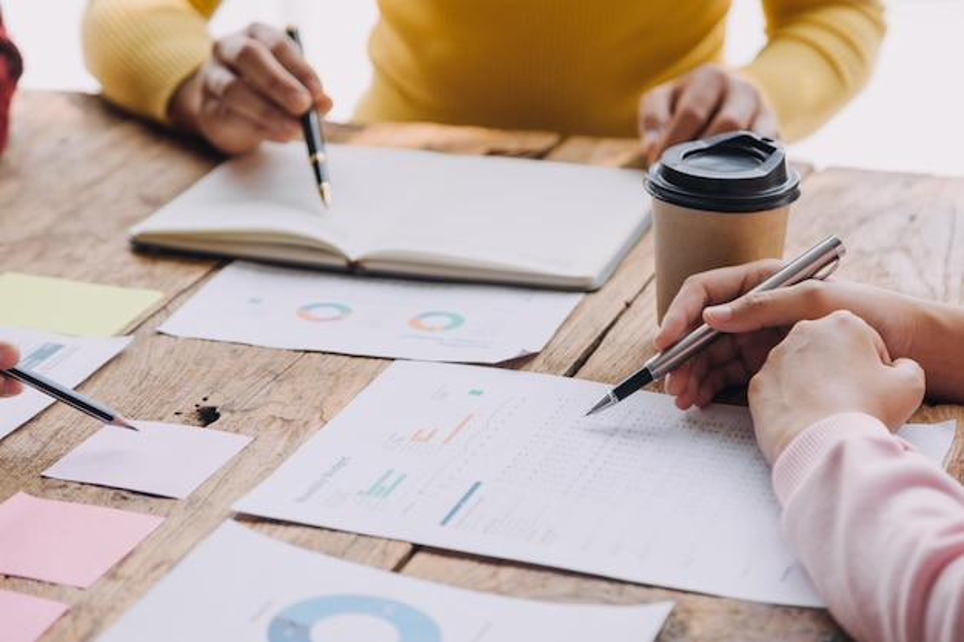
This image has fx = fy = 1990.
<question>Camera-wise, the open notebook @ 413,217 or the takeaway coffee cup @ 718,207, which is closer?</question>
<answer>takeaway coffee cup</answer>
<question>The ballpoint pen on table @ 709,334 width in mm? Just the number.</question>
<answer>9</answer>
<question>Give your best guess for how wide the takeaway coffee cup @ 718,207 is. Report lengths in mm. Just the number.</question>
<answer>82</answer>
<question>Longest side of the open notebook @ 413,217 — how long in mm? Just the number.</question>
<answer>315</answer>
